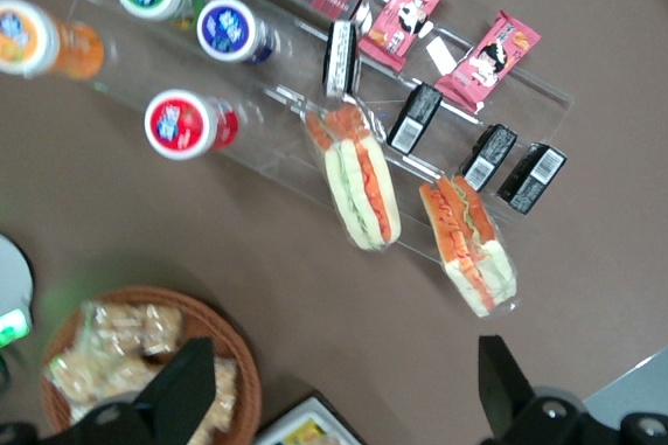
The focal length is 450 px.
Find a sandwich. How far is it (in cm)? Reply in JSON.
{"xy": [475, 262], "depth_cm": 35.7}
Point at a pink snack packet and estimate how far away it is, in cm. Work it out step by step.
Location: (409, 9)
Edges: (388, 3), (424, 25)
Size in the image = sqrt((424 - 388)^2 + (25 - 3)^2) = 42 px
Actual size: about 4.7 cm
Distance from the camera = focal length * actual size / size in the image = 450 * 4.7 / 42 = 50.4 cm
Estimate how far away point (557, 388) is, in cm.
64.3
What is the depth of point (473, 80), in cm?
51.7
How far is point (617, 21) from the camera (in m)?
0.57
